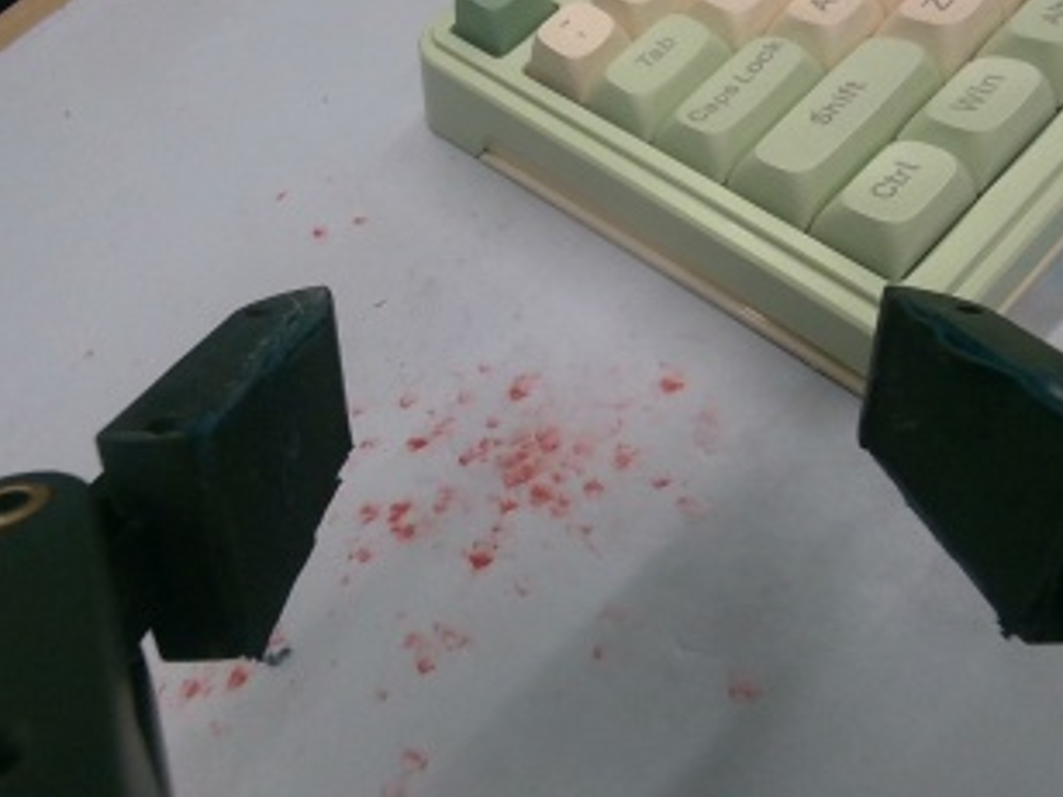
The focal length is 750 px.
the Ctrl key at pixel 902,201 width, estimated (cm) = 2
